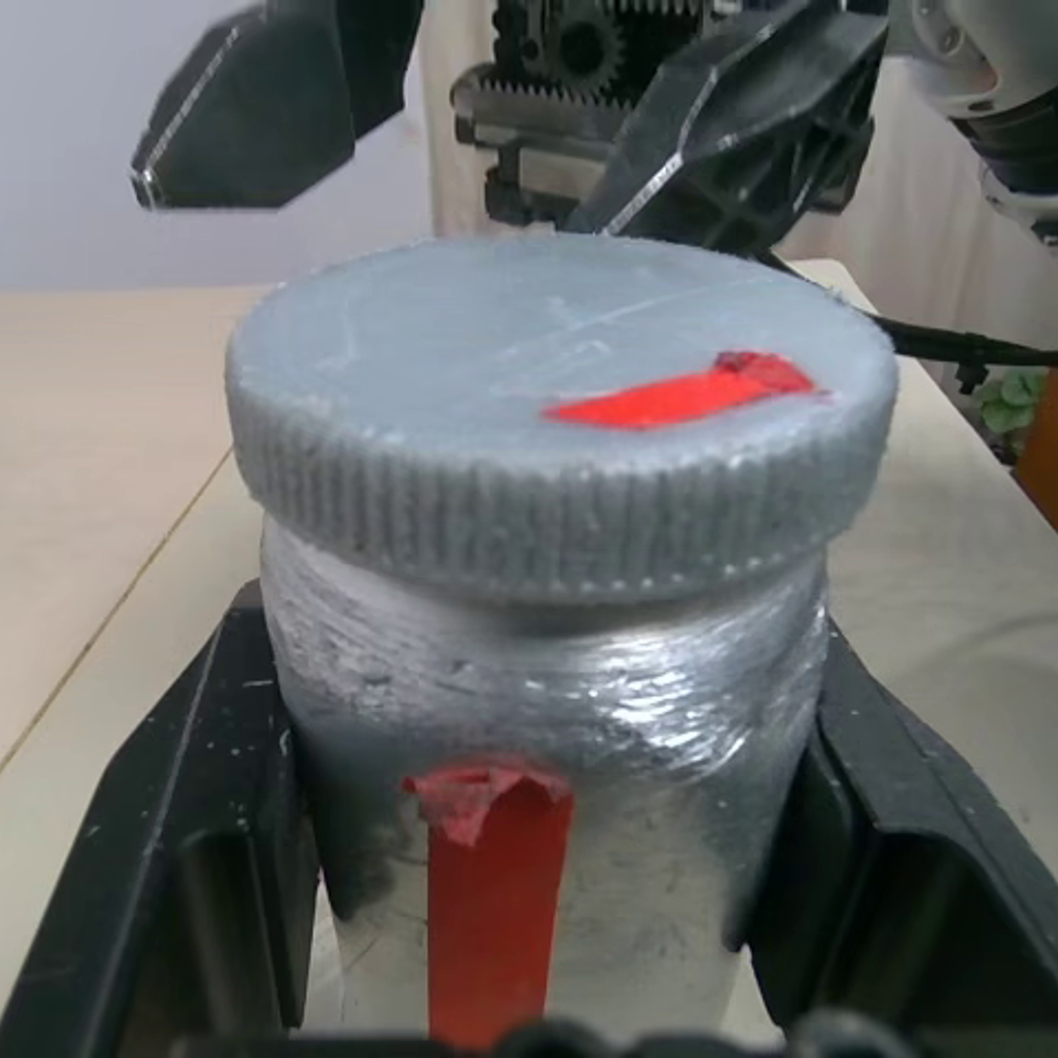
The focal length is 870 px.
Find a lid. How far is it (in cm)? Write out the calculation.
Location: (563, 408)
Endpoints: (232, 418), (887, 418)
Size in the image = 887 - 232 = 655 px
Real size: about 4.3 cm
Depth = focal length * real size / size in the image = 870 * 4.3 / 655 = 5.7 cm
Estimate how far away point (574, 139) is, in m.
0.142
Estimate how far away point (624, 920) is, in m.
0.065
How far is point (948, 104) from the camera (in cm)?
22.8
